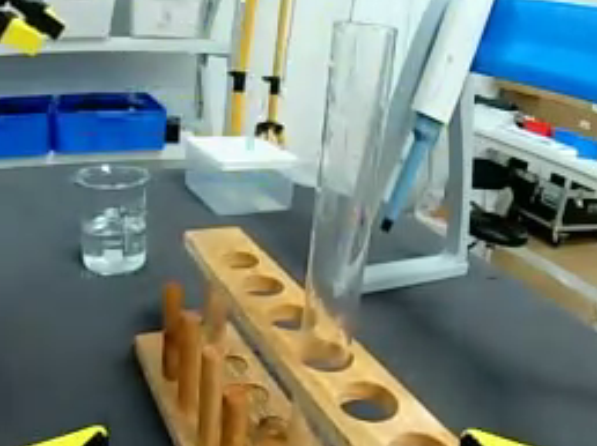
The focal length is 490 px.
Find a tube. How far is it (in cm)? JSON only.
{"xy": [362, 49], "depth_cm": 13.9}
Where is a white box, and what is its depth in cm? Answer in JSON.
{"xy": [167, 8], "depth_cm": 153.2}
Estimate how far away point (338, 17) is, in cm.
242.4
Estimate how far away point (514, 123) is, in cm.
205.3
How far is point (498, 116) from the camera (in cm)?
201.5
